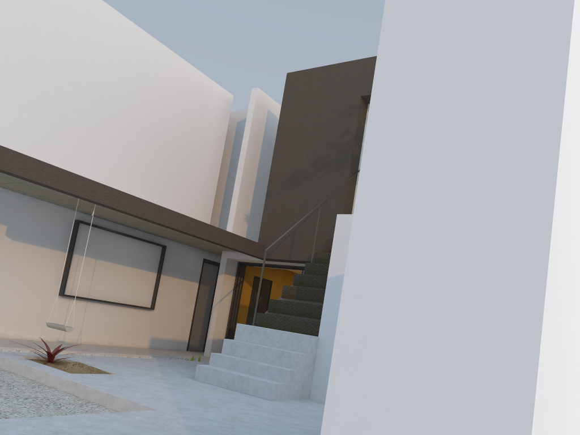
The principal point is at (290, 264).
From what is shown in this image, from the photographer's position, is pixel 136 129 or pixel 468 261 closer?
pixel 468 261

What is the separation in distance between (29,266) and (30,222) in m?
0.68

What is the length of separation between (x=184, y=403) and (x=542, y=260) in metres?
3.75

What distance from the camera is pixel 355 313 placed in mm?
1299

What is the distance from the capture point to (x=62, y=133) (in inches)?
318

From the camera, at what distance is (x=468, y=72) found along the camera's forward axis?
1.26 m

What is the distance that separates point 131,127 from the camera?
30.1 feet

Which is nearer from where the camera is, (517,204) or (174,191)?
(517,204)

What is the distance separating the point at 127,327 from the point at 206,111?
4.81 metres

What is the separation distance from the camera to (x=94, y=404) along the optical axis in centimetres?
422

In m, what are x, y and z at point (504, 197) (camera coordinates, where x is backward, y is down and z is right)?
(-1.15, -0.15, 0.49)

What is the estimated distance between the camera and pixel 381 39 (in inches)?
55.9

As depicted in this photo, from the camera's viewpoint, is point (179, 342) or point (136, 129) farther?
point (179, 342)

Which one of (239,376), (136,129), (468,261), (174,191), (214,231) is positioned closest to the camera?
(468,261)

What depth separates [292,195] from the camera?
929 cm

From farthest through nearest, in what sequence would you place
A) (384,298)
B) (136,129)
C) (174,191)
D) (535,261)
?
(174,191), (136,129), (384,298), (535,261)

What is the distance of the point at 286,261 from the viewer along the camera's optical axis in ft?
30.8

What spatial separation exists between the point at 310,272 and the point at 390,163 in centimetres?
629

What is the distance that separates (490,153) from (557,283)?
35cm

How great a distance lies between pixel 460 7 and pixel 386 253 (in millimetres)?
670

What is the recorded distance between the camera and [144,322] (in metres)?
9.68

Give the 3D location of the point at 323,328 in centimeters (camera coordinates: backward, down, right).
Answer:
(-595, 76, 39)

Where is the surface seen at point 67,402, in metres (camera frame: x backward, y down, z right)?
(-4.13, 1.14, -1.84)
